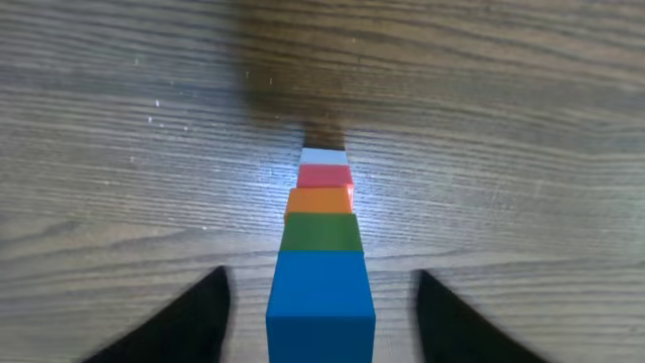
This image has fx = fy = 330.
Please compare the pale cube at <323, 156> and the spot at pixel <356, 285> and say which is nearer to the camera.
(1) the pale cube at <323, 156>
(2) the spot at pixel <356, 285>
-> 2
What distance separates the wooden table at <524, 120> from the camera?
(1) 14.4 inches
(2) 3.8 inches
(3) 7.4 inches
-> 3
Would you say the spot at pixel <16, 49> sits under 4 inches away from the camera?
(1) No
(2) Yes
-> 1
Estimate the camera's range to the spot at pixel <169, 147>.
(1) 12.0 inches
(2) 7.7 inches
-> 2
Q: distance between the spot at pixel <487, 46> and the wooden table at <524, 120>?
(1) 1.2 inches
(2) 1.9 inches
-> 2
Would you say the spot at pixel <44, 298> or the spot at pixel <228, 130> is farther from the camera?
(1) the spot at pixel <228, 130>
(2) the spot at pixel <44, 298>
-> 2
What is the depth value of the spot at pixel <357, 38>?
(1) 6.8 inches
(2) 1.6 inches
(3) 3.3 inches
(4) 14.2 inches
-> 1
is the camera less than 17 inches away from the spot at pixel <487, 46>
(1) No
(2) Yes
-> 2
